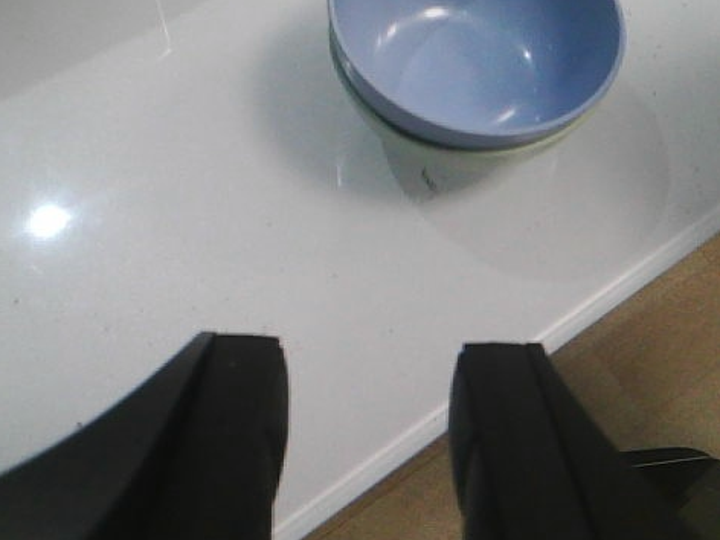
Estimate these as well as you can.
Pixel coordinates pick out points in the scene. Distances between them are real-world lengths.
The segment joining the spot at (438,372) and the spot at (644,5) has a length of 24.4 cm.
The actual distance between the spot at (25,83) and the spot at (394,536) is close to 81.0 cm.
The spot at (438,372) sits 34.3 cm from the camera.
Seen from the camera, the spot at (394,536) lies at a depth of 102.9 cm.
Relative to the camera, the spot at (221,330) sits at a depth of 34.9 cm.
The spot at (25,83) is at a depth of 39.6 cm.
